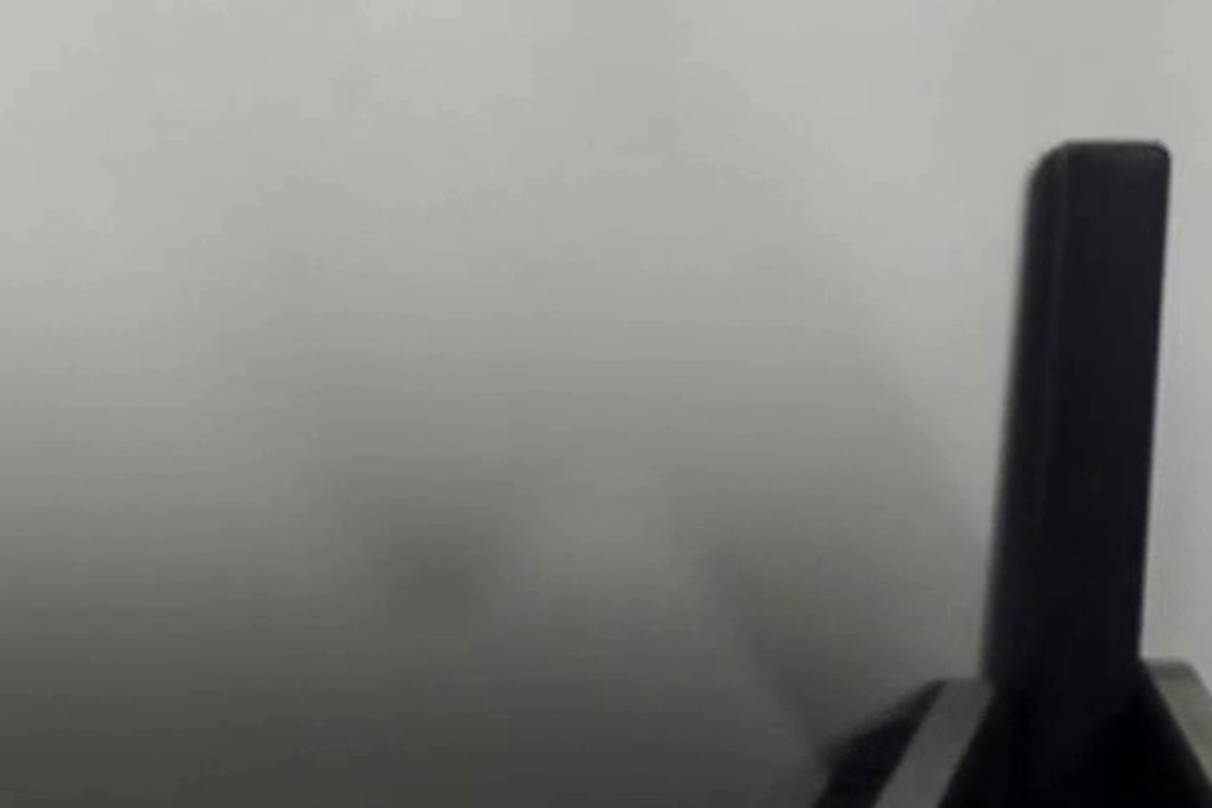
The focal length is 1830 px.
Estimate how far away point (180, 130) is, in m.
0.137
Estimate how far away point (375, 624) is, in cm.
15.5
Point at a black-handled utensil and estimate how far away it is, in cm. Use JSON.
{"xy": [1093, 350], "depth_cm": 16.3}
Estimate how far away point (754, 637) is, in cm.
16.8
